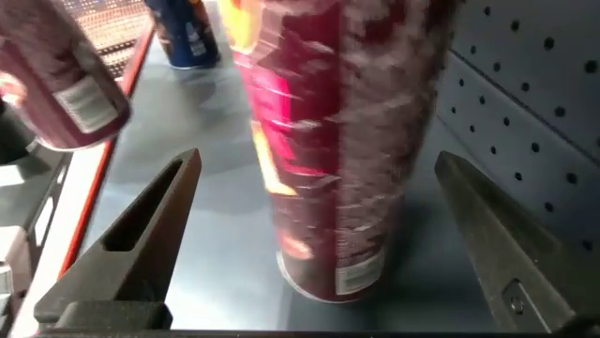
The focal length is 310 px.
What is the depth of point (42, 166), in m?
0.46
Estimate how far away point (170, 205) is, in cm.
9.4
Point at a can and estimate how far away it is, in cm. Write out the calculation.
Pixel: (182, 23)
Edges: (158, 40), (209, 22)
Span in pixels = sqrt((209 - 158)**2 + (40 - 22)**2) = 54 px
Physical span ~ 6.3 cm
Depth = focal length * physical span / span in pixels = 310 * 6.3 / 54 = 36.2 cm
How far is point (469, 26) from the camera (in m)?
0.21
